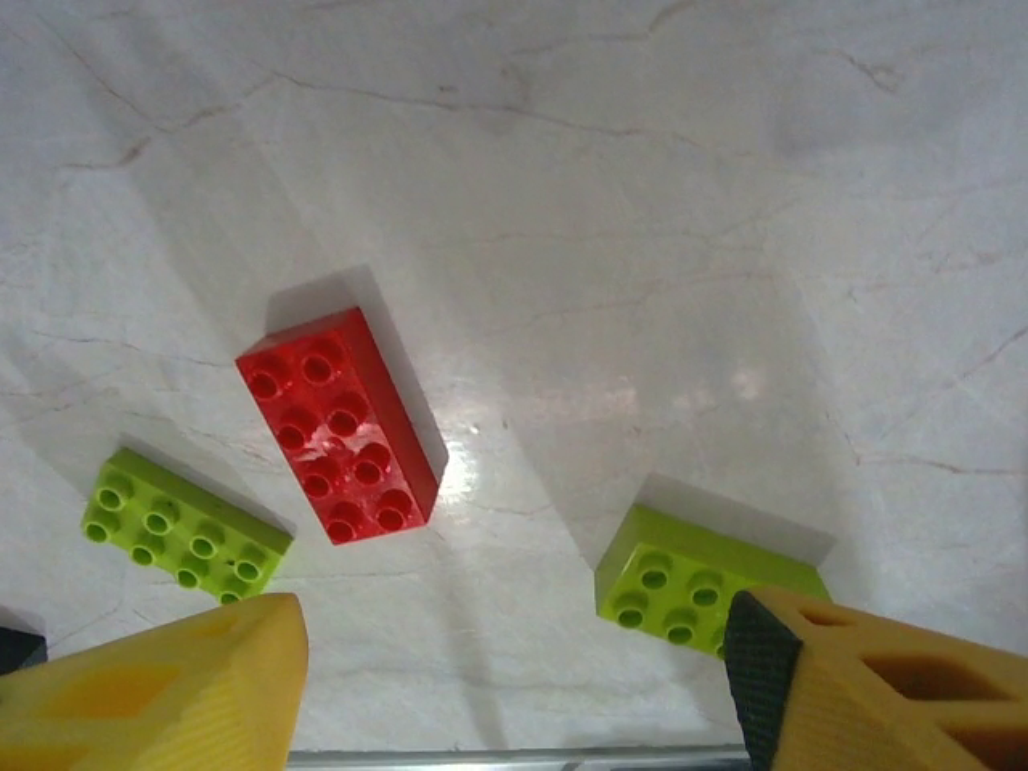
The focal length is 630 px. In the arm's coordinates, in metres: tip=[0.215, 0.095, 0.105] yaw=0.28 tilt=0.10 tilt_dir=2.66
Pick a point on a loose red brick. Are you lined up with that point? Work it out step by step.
Loose red brick: pixel (338, 426)
Spot straight below the gripper: (539, 382)
Gap right in the image ≈ -0.054 m
Gap up in the image ≈ -0.005 m
Image right, in the arm's axes = (cos(yaw), sin(yaw)) = (cos(0.28), sin(0.28)) = (0.961, 0.276)
Image up, in the arm's axes = (-sin(yaw), cos(yaw)) = (-0.276, 0.961)
Move = gap right × image right + gap up × image up = -0.054 × (0.961, 0.276) + (-0.005) × (-0.276, 0.961) = (-0.051, -0.020) m
New position = tip + move = (0.215, 0.095) + (-0.051, -0.020) = (0.164, 0.075) m
Length of the move = √((-0.051)² + (-0.020)²) = 0.055 m
Lined up (within 0.02 m)? 0.055 ≥ 0.02, so no
